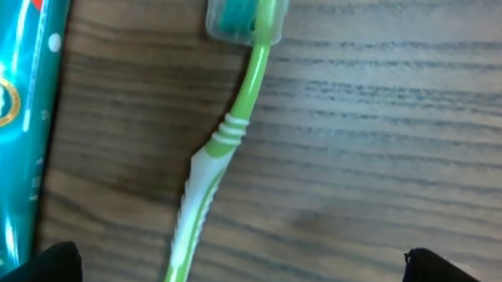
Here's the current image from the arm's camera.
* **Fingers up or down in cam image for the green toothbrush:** Up.
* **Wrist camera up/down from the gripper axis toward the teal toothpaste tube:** Up.
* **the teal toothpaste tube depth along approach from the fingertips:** 3.9 cm.
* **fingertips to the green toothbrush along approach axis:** 4.5 cm.
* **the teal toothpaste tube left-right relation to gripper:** Left.
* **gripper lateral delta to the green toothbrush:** Left 0.3 cm.
